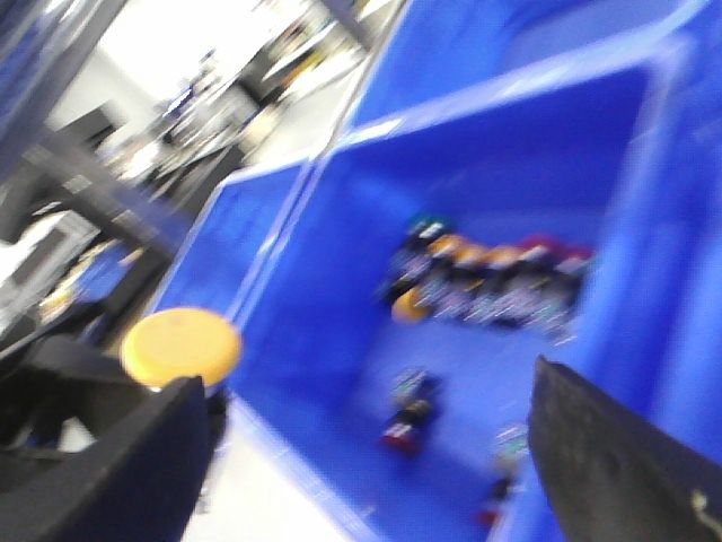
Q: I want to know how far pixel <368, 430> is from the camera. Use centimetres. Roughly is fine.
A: 59 cm
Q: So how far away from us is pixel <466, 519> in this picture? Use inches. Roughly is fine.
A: 17 in
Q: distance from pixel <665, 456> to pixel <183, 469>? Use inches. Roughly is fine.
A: 3 in
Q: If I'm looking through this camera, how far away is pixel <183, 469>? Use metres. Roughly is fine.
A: 0.10 m
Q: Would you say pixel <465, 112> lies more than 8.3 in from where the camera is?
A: yes
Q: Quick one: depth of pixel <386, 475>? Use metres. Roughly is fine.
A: 0.52 m
